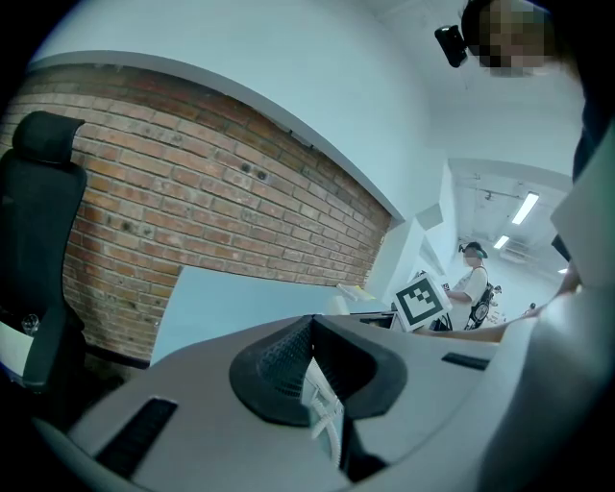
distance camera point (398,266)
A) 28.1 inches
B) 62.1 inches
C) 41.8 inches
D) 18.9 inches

C) 41.8 inches

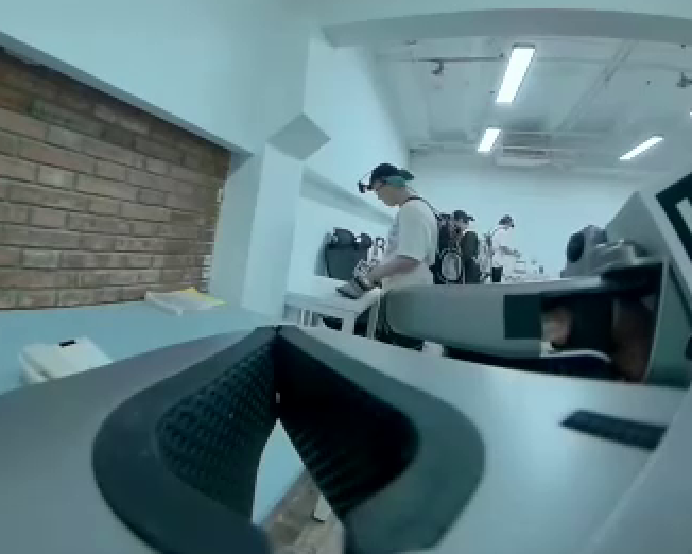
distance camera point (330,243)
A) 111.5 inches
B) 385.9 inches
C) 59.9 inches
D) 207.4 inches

A) 111.5 inches

